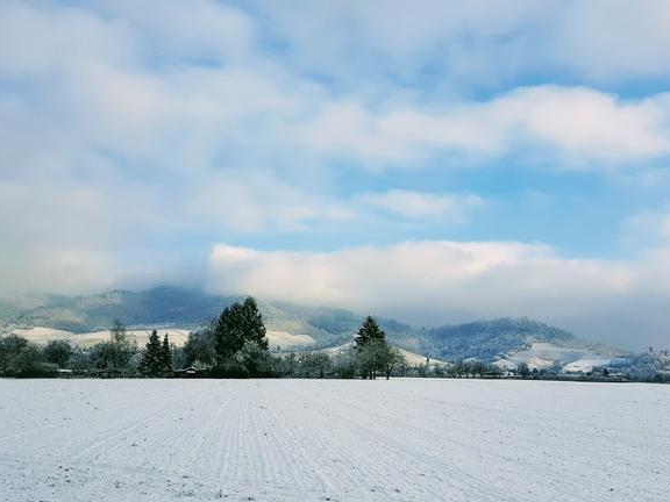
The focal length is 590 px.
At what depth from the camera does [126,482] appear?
48.1 ft

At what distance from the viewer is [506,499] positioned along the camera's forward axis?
13388 mm

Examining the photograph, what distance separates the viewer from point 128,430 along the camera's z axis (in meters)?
26.3

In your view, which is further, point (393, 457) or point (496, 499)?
point (393, 457)

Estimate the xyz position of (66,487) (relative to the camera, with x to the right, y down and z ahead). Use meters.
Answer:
(-6.24, 5.52, 13.90)

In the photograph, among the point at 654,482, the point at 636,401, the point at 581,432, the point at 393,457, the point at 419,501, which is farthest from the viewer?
the point at 636,401

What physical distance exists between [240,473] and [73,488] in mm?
4186

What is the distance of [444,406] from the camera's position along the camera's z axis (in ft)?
153

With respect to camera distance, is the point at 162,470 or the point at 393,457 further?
the point at 393,457

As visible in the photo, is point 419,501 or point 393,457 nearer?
point 419,501

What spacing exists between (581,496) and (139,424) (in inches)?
850

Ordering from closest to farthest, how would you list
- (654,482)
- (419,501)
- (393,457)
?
(419,501), (654,482), (393,457)

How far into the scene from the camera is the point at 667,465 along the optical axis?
18.4 metres

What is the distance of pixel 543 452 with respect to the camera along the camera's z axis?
21.1 m

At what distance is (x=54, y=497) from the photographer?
504 inches

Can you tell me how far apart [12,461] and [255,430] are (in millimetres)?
11280

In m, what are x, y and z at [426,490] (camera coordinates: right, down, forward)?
(2.19, 5.75, 14.19)

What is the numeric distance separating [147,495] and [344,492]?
4472 millimetres

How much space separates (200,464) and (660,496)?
479 inches

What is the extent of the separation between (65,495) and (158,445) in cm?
864

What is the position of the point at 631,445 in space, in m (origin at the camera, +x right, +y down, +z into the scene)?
(11.64, 7.67, 23.24)

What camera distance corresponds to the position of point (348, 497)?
13.3 m

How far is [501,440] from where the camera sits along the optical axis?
960 inches
